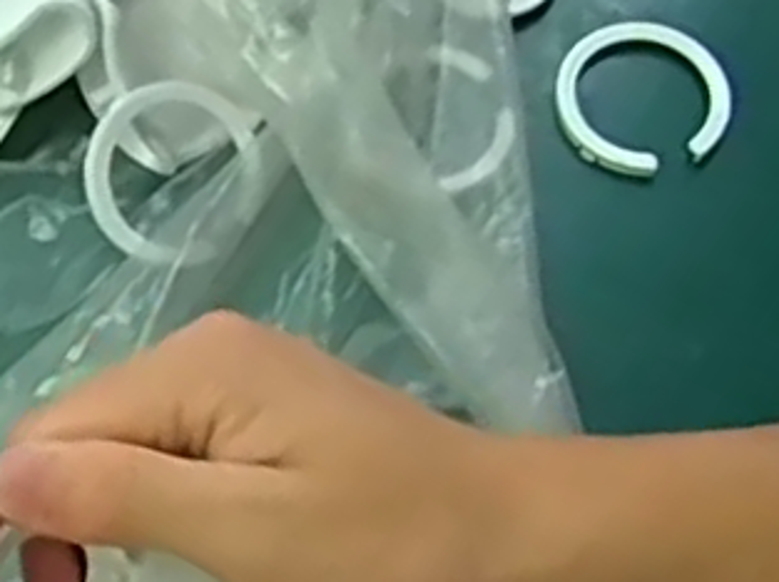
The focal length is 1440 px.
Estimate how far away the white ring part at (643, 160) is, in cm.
43.0
